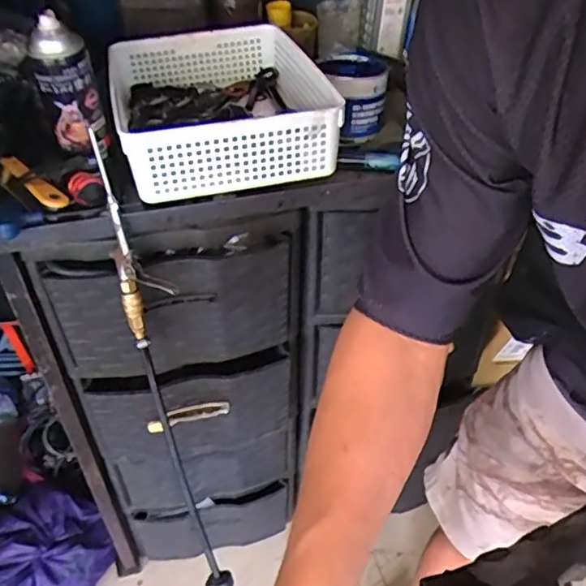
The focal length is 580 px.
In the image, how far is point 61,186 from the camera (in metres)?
0.65

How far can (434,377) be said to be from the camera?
0.43m

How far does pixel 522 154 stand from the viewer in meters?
0.31

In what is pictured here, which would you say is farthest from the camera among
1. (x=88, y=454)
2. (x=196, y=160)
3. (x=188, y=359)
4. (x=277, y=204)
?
(x=88, y=454)

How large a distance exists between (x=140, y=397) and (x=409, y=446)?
1.602 feet

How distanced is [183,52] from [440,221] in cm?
61.9

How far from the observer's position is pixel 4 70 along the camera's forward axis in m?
0.81

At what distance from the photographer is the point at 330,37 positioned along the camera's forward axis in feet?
3.16

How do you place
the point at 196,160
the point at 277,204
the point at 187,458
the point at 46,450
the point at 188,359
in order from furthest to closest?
1. the point at 46,450
2. the point at 187,458
3. the point at 188,359
4. the point at 277,204
5. the point at 196,160

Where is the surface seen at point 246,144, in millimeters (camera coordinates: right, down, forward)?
(-50, -158, 613)

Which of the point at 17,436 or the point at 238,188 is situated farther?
the point at 17,436

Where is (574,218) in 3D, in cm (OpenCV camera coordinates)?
(15.3, -4.0, 31.4)

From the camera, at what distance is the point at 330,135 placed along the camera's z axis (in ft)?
2.09

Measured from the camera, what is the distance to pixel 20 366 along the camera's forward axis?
1.31m

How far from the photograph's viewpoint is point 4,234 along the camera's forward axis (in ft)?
1.94

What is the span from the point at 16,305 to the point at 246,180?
31.8 centimetres

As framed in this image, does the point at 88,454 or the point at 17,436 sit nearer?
the point at 88,454

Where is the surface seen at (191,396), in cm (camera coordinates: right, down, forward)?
(-14.7, 15.0, 83.6)

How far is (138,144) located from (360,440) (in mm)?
369

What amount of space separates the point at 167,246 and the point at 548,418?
46.0 cm

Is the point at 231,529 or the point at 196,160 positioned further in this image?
the point at 231,529

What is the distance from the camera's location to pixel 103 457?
937 millimetres

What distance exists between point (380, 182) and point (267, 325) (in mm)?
248
